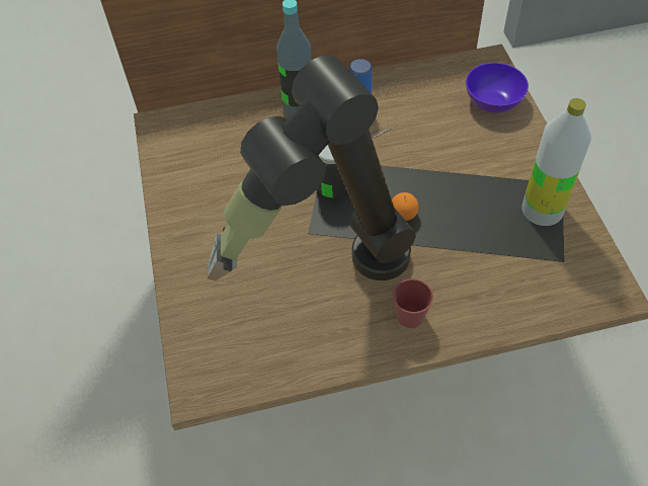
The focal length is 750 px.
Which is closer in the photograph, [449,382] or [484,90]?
[484,90]

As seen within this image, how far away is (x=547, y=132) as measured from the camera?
1.411 meters

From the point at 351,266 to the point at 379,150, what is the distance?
0.326 metres

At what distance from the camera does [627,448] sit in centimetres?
209.6

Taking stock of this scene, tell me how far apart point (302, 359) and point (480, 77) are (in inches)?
33.07

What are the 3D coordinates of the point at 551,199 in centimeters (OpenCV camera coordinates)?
(45.8, -8.7, 151.1)

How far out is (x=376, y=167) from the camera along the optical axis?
1.251 meters

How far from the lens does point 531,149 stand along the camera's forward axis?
1.708 meters

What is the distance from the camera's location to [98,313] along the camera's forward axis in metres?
2.409

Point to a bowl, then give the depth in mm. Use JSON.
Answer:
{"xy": [496, 87], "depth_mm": 1815}

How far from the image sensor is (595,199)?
260.0cm

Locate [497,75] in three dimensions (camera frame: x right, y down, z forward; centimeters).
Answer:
(41.9, -40.4, 180.8)

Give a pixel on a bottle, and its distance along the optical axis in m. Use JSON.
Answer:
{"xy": [291, 54], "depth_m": 1.632}

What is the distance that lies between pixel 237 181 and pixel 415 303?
50.0cm

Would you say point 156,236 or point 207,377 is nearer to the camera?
point 207,377

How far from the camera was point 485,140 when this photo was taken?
172.9 cm

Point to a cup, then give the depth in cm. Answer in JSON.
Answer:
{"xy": [412, 301], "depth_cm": 147.1}

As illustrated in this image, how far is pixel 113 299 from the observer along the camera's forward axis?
7.997 feet

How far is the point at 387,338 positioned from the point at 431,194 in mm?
368

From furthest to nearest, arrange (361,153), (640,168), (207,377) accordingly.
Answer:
(640,168)
(207,377)
(361,153)
